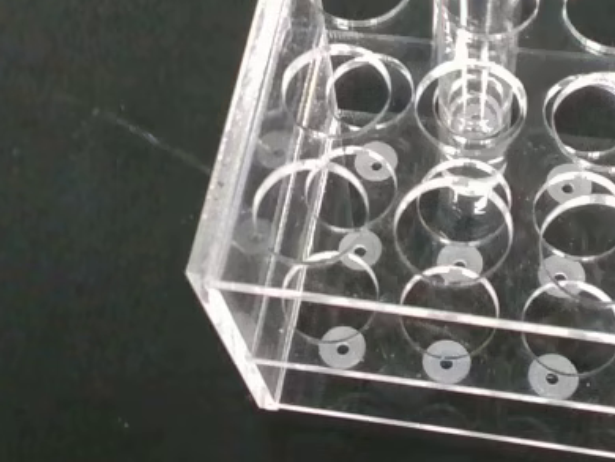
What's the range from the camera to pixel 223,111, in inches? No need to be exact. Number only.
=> 10
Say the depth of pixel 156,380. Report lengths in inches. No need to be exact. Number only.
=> 9
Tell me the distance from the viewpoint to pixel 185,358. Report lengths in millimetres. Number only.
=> 230
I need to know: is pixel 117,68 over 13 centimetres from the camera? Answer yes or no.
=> Yes
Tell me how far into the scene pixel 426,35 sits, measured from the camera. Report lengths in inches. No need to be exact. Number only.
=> 7
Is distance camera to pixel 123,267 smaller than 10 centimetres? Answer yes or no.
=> No
